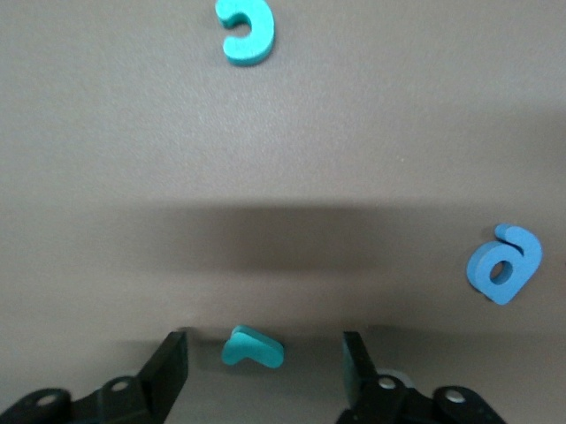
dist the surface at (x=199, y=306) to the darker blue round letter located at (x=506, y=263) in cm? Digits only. 13.8
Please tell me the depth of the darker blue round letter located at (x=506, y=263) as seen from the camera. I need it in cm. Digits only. 15.1
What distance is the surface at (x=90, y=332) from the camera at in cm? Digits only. 15.3
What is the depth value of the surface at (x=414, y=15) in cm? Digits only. 13.9
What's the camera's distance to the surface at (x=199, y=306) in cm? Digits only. 15.3
